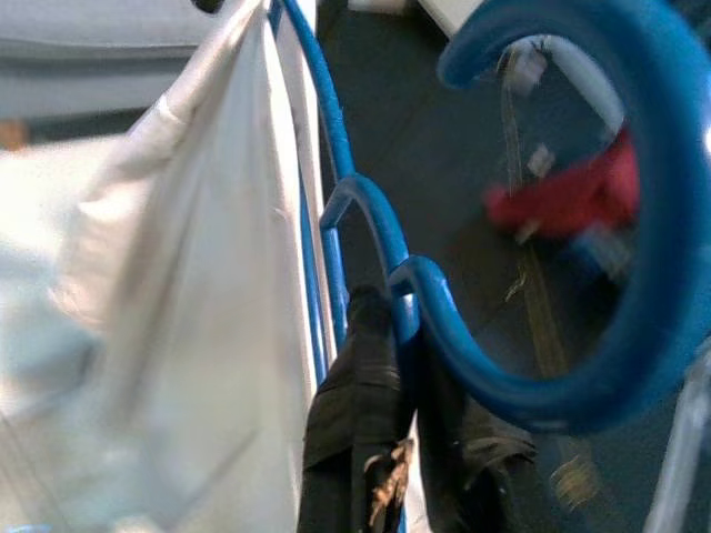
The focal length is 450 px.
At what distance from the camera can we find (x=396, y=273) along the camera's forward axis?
8.9 centimetres

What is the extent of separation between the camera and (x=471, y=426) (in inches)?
2.50

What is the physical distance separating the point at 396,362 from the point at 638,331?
0.034 meters

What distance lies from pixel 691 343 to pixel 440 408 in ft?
0.116

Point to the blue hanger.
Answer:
[378,238]

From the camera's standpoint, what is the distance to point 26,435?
0.658 m

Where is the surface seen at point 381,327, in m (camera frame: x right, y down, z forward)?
(0.004, 0.011, 0.075)

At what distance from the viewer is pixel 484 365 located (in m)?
0.068

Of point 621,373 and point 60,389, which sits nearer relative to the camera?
point 621,373

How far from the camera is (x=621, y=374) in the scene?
6.2 centimetres

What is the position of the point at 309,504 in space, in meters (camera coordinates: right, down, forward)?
(-0.007, 0.034, 0.062)

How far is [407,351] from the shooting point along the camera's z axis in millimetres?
74

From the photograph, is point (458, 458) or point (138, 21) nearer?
point (458, 458)

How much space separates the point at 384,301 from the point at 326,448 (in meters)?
0.028

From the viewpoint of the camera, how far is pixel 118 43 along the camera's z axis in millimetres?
676

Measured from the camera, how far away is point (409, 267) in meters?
0.087

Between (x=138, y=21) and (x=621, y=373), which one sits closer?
(x=621, y=373)

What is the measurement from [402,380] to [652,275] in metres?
0.037
